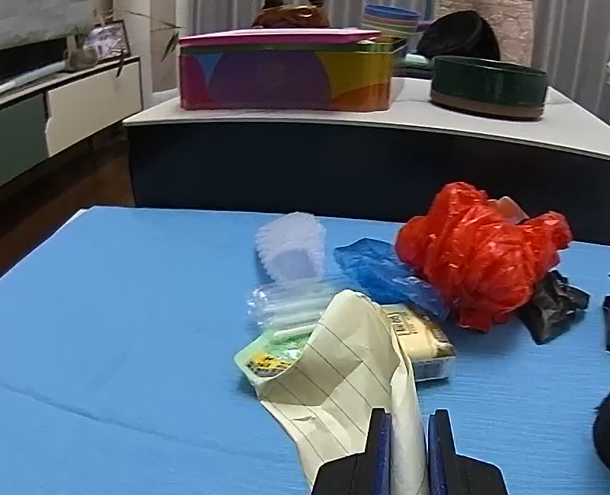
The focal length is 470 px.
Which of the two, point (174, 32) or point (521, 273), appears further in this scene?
point (174, 32)

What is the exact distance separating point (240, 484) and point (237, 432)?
35mm

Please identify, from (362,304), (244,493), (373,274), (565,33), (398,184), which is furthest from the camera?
(565,33)

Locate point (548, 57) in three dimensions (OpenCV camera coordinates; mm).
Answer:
(1099, -954, 1898)

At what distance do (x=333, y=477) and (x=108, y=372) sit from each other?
0.815 ft

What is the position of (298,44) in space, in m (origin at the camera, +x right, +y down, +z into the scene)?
(-0.015, -0.209, 0.455)

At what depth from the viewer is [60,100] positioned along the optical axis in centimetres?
136.9

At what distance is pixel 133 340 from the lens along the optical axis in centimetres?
32.0

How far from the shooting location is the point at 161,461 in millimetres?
229

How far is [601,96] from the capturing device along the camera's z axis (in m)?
1.880

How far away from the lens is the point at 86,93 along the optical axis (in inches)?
58.65

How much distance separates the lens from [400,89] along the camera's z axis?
0.596m

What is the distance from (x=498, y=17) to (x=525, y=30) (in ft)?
0.224

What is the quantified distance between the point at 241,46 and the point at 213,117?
8.2 cm

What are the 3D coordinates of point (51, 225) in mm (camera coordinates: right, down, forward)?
(-821, -91, 1348)

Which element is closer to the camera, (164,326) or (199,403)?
(199,403)

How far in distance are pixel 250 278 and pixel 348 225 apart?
0.130 meters

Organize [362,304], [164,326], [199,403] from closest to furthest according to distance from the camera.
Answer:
1. [362,304]
2. [199,403]
3. [164,326]

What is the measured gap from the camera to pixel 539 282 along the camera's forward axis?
0.322 metres

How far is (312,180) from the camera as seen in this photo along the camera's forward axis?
1.574ft

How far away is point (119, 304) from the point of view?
0.360 m

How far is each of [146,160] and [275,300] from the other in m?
0.301
